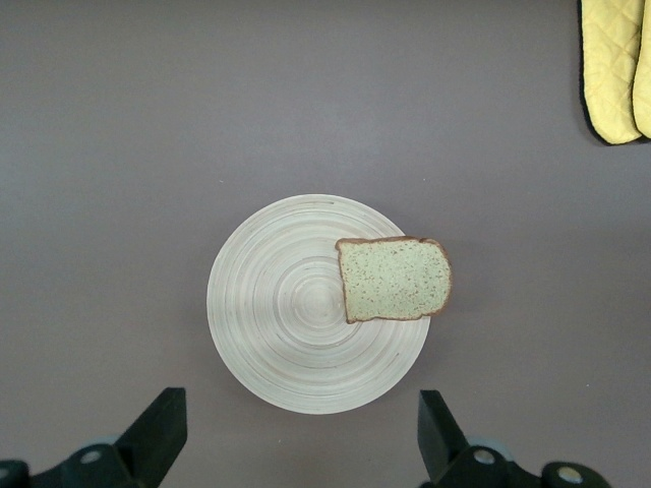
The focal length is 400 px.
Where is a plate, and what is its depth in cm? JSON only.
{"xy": [283, 338], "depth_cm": 55.2}
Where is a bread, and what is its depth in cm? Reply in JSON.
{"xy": [397, 279], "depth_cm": 50.4}
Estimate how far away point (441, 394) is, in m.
0.569
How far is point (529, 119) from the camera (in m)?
0.529
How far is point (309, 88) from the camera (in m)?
0.527
